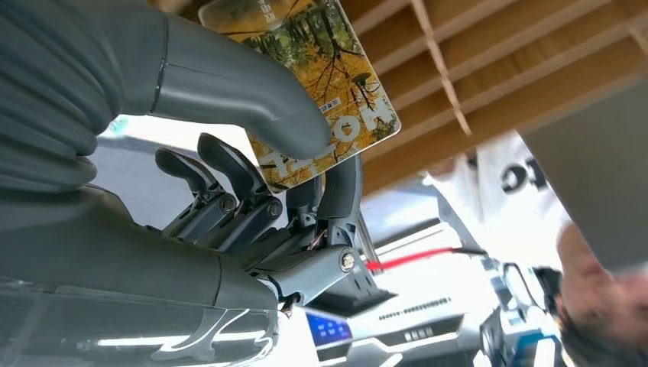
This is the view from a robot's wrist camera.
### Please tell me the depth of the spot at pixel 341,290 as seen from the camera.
Maybe 143.1 cm.

